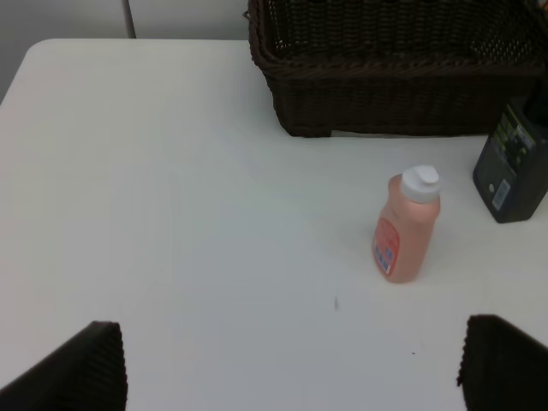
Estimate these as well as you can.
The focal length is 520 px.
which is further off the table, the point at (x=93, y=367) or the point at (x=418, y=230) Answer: It's the point at (x=93, y=367).
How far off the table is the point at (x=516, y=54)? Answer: Its height is 1.9 in.
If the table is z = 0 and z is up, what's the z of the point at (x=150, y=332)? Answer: It's 0.0 in up.
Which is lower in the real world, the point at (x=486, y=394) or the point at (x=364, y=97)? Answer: It's the point at (x=364, y=97).
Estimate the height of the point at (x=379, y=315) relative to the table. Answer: Its height is 0.0 in.
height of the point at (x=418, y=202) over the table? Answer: It's 3.8 in up.
